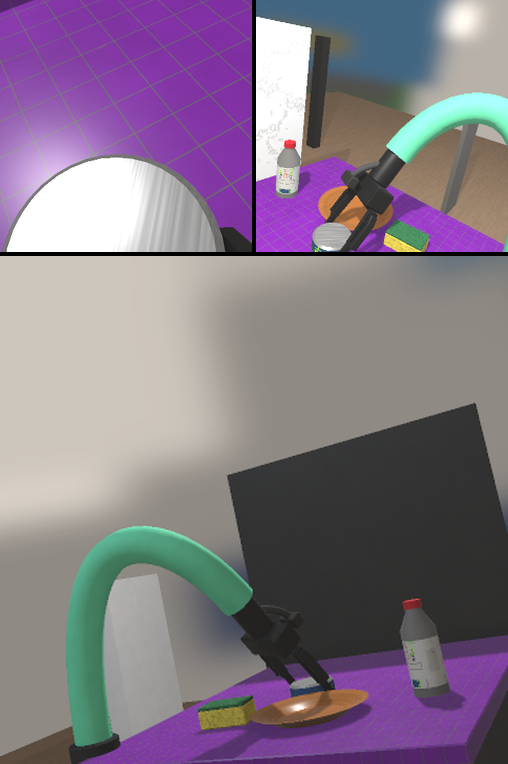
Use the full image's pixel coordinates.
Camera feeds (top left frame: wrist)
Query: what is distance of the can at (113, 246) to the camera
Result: 4.1 in
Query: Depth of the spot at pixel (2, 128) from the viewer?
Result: 7.3 in
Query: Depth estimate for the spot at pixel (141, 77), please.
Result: 7.8 in
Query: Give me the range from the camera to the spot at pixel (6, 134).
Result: 7.2 in
